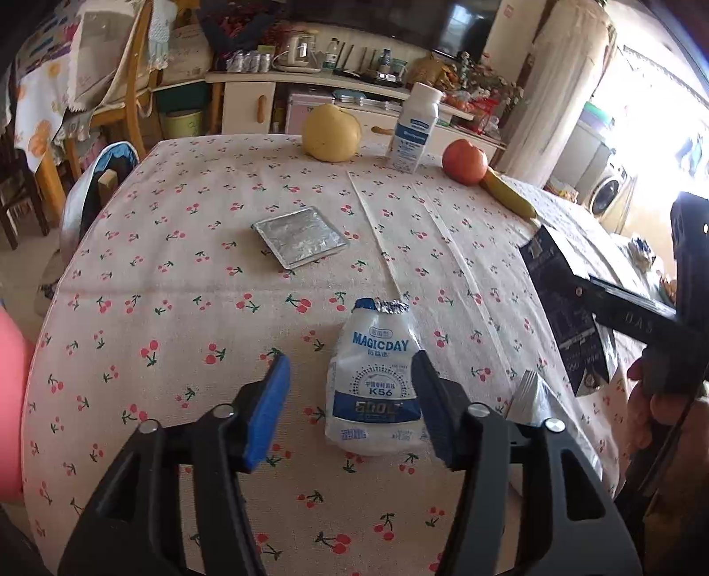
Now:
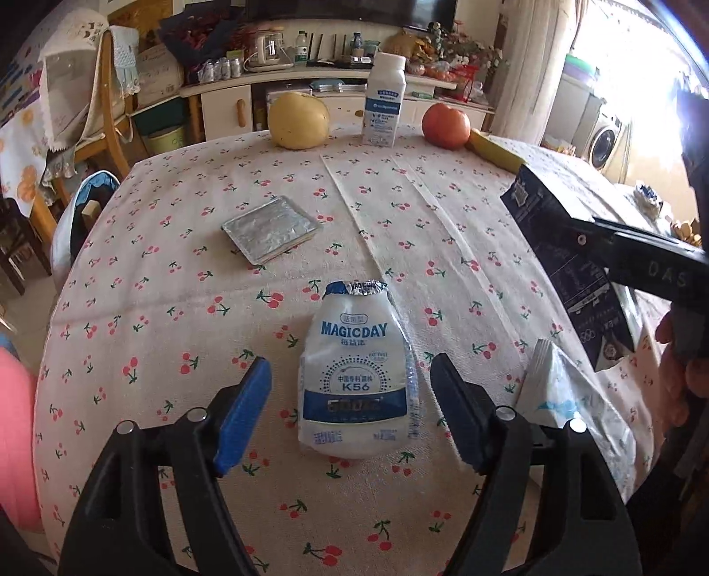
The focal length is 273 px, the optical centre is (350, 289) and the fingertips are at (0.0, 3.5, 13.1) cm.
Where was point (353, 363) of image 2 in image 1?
[379, 371]
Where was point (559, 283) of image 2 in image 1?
[555, 323]
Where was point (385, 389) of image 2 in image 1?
[405, 396]
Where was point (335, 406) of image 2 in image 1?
[362, 408]
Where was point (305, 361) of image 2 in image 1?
[336, 365]
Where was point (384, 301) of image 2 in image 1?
[406, 321]
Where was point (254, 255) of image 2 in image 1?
[286, 260]
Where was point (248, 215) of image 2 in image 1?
[280, 219]
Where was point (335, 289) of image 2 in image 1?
[365, 304]
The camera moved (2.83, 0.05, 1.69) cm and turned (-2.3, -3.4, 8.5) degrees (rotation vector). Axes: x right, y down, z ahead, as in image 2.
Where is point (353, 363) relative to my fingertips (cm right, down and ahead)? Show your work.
Match in image 1: (379, 371)
Lens distortion: small
With the camera's turn undone = (379, 371) rotated by (2.3, 3.4, -8.5) degrees = (406, 354)
Disparity in x = 406 - 353 = 53 px
Pixels from centre = 406 - 350 = 56 px
Depth = (focal length * move right - pixels from centre * move ahead) / disparity = (273 * 2.83 - 56 * 1.69) / 53 = (772.59 - 94.64) / 53 = 677.95 / 53 = 12.8 cm
Right of the camera = (x - centre x) * depth / focal length = (353 - 350) * 12.8 / 273 = 0.1 cm
Down from the camera = (y - centre y) * depth / focal length = (363 - 289) * 12.8 / 273 = 3.5 cm
Offset = (right, down, depth) - fingertips = (0.1, 3.5, 12.8) - (0.0, 3.5, 13.1) = (0.1, 0.0, -0.3) cm
Would closing now pinch that exact spot? yes
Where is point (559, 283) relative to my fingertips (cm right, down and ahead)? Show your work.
Match in image 1: (555, 323)
Lens distortion: too large to triangulate
Estimated depth: about 12.5 cm
Right of the camera: about 12.3 cm
Down from the camera: about -0.4 cm
Offset = (right, down, depth) - fingertips = (12.3, -0.4, 12.5) - (0.0, 3.5, 13.1) = (12.3, -3.9, -0.6) cm
Would closing now pinch that exact spot? no
